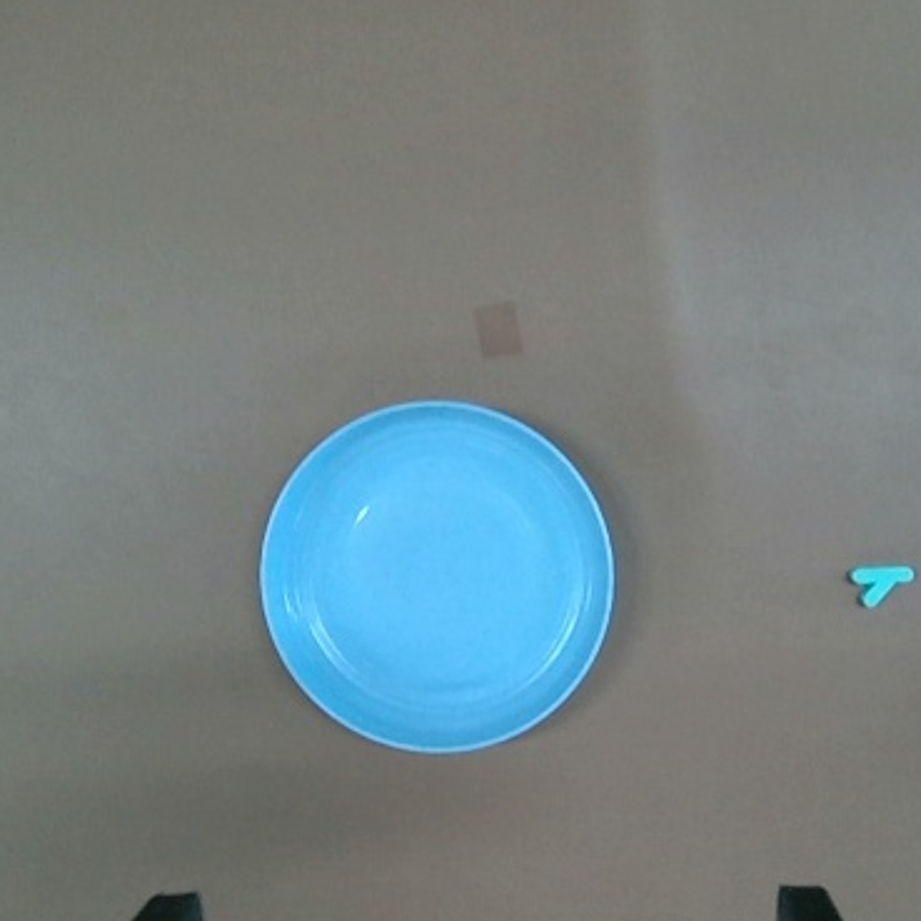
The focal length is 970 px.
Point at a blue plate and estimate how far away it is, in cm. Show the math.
Location: (435, 550)
Endpoints: (260, 576), (612, 576)
Size in the image = 612 - 260 = 352 px
True size ≈ 19.8 cm
Distance = focal length * true size / size in the image = 970 * 19.8 / 352 = 54.6 cm
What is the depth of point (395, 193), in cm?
55.2
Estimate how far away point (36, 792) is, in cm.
58.1
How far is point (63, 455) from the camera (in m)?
0.567
